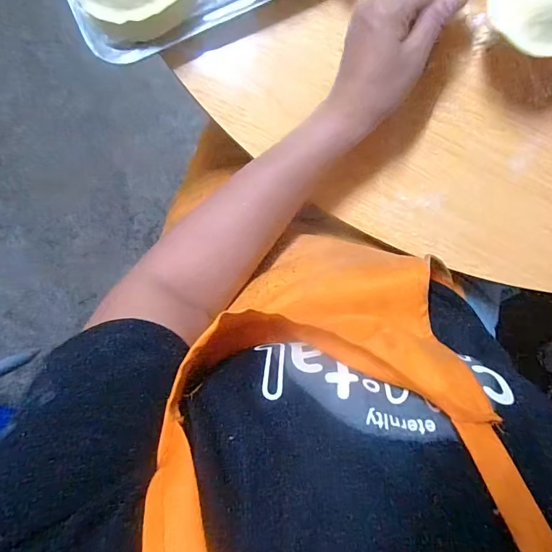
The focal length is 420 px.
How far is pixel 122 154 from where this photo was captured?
3.813 ft

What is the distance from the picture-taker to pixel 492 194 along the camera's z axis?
1.186ft

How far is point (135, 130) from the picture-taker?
1.135 meters

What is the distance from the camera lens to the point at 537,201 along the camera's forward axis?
357 millimetres

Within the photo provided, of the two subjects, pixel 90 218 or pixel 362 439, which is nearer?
pixel 362 439

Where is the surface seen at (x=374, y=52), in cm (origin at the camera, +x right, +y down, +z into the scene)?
(7.1, -16.1, 28.1)

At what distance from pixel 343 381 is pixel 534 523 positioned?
0.313 feet

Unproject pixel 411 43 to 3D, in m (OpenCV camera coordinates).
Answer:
(0.098, -0.168, 0.280)

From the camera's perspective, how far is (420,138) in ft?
1.178

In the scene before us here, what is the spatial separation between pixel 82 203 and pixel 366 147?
1.066 meters

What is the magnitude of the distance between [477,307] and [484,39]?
279 mm

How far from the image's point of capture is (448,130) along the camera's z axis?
35.6 centimetres

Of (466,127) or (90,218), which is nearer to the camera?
(466,127)

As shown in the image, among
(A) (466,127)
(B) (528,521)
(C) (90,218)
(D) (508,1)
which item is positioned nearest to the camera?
(B) (528,521)

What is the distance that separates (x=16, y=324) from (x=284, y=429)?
1267 millimetres

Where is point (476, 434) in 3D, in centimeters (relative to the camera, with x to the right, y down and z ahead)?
(9.6, 7.5, 20.6)

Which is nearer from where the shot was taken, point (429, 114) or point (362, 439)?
point (362, 439)

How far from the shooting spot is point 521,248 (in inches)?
14.43

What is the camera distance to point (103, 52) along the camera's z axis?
35.2 cm

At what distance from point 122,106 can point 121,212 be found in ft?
0.983

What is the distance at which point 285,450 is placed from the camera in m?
0.197

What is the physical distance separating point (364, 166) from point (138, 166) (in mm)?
958

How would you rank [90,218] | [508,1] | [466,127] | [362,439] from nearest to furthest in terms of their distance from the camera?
[362,439] → [508,1] → [466,127] → [90,218]
